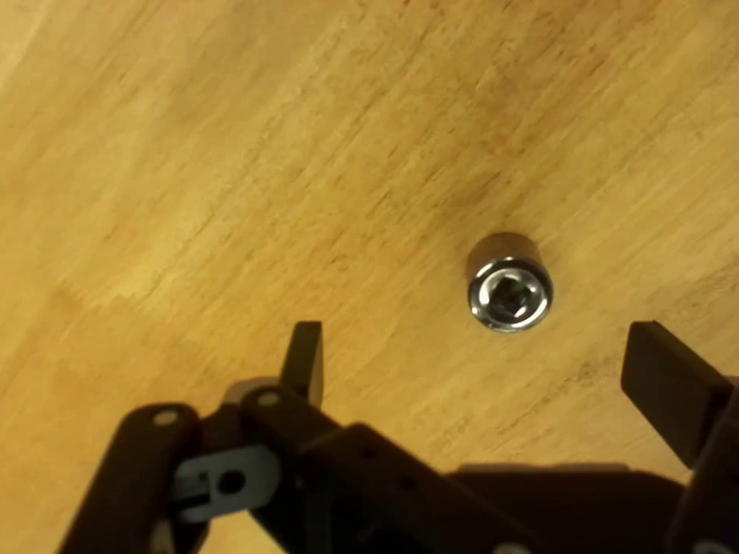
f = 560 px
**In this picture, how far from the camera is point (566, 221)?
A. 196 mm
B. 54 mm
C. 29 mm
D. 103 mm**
A

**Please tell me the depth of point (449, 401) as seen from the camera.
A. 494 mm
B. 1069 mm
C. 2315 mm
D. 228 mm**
D

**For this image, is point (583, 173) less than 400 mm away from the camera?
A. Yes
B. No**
A

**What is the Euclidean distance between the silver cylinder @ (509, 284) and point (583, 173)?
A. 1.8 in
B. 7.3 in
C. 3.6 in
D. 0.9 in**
A

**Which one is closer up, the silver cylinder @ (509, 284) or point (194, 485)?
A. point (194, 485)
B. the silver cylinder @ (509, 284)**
A

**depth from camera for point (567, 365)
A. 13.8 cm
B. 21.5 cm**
B

